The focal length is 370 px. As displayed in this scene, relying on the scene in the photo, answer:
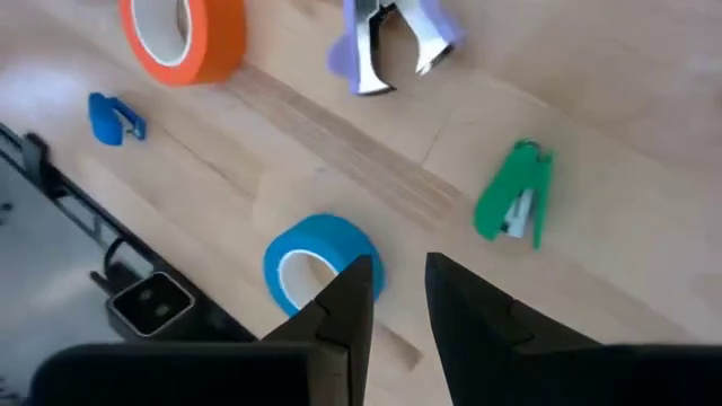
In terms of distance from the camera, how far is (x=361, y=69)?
0.460 ft

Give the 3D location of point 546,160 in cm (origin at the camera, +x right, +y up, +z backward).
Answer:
(6.6, 1.6, -12.9)

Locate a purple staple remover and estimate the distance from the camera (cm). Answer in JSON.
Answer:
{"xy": [364, 50], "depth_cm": 13.9}

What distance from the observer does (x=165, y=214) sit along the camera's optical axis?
10.85 inches

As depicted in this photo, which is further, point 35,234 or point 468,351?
point 35,234

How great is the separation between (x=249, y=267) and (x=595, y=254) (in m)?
0.20

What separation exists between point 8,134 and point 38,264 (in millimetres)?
3218

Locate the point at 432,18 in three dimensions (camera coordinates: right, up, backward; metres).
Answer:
(0.024, 0.063, -0.122)

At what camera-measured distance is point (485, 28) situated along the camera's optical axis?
0.439 feet

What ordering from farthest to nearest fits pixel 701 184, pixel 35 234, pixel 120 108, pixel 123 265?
pixel 35 234 → pixel 123 265 → pixel 120 108 → pixel 701 184

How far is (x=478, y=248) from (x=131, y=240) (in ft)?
0.95

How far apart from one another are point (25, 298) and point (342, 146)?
416.0cm

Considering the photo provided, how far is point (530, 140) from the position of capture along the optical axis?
140mm

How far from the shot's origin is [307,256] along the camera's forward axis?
0.624ft

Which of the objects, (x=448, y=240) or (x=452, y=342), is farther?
(x=448, y=240)

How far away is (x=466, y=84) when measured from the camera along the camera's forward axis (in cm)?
14.4

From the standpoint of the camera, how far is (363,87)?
0.463 feet

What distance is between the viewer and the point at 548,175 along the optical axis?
0.422 ft
